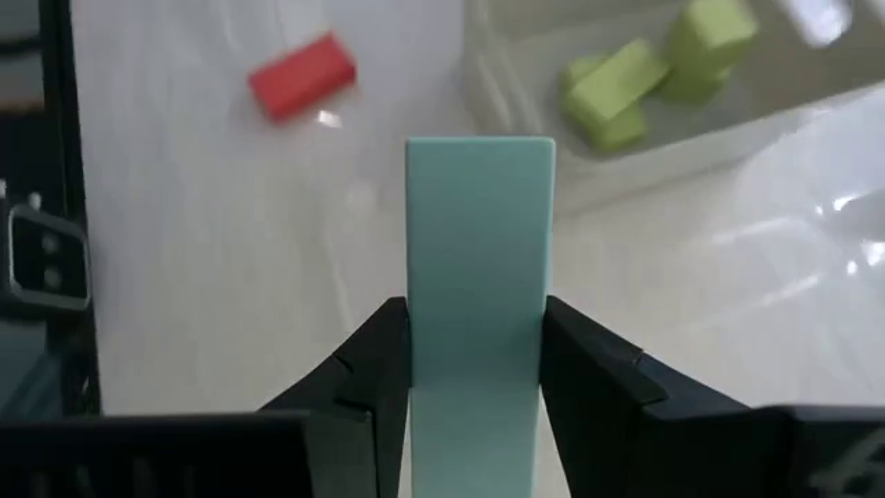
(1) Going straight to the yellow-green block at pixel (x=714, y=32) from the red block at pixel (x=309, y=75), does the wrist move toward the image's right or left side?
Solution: right
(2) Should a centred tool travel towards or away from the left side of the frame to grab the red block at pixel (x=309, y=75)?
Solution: towards
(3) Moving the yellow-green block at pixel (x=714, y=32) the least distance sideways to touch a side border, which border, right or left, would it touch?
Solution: right
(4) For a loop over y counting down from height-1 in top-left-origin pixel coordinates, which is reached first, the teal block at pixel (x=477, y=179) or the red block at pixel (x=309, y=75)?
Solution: the teal block
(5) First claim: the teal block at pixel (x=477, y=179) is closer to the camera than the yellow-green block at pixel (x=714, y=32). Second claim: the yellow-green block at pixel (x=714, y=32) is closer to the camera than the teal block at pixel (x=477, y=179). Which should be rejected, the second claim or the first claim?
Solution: the second claim
